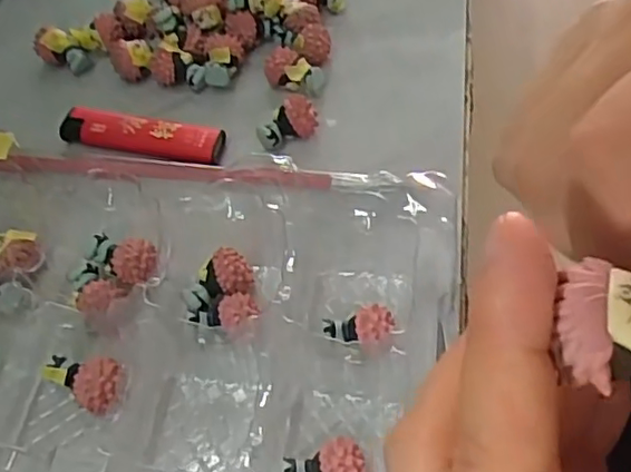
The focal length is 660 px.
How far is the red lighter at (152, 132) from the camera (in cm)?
31.9
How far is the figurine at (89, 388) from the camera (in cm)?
24.7
